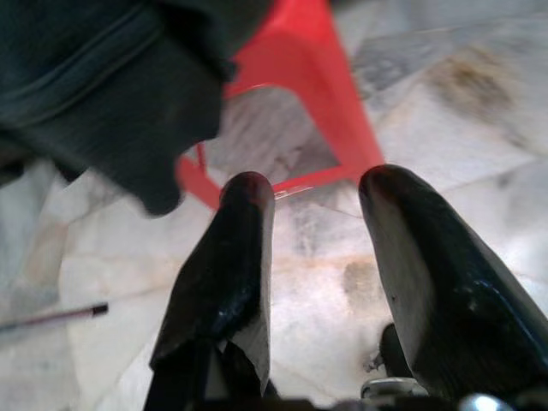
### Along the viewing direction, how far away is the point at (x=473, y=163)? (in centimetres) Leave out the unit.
61.8

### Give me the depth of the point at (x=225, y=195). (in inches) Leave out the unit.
3.9

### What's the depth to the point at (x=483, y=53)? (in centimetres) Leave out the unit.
66.0

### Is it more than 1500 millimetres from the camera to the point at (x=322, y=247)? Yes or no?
No

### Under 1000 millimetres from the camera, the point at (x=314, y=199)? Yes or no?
Yes

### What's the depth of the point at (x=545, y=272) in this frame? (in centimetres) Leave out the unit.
54.8

